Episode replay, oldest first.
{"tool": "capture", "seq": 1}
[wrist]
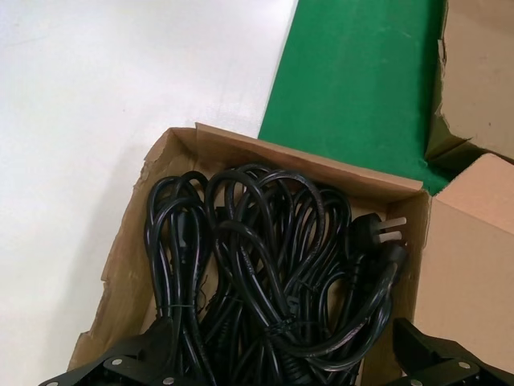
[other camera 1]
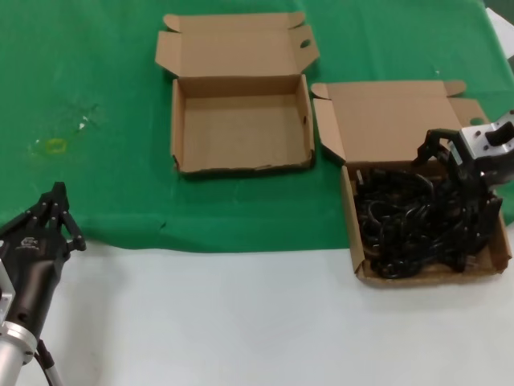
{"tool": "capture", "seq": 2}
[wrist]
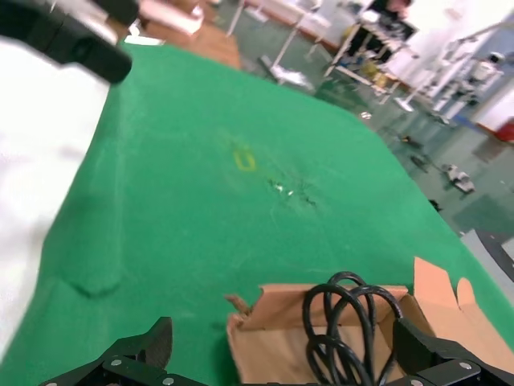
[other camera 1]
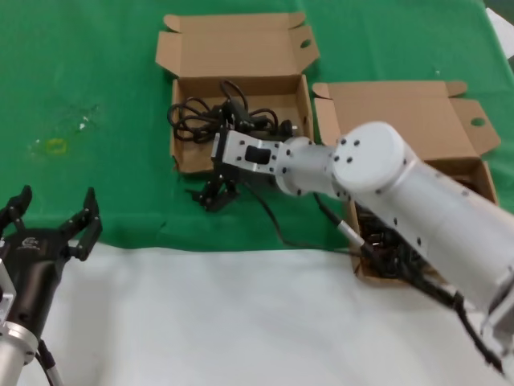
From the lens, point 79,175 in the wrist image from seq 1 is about 10.4in away.
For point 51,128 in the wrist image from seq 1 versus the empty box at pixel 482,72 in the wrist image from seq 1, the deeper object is the empty box at pixel 482,72 in the wrist image from seq 1.
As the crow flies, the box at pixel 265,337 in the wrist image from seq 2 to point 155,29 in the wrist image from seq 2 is 67.9in.
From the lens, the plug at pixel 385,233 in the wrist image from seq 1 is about 9.2in away.
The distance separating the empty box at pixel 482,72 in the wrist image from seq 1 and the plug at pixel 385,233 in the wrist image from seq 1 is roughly 9.5in.
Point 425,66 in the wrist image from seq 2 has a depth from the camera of 211.7in.
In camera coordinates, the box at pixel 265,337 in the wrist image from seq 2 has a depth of 10.5in.
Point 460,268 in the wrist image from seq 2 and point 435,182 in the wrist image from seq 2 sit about 125.7in from each other.
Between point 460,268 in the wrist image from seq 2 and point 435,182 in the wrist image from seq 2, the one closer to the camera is point 460,268 in the wrist image from seq 2.
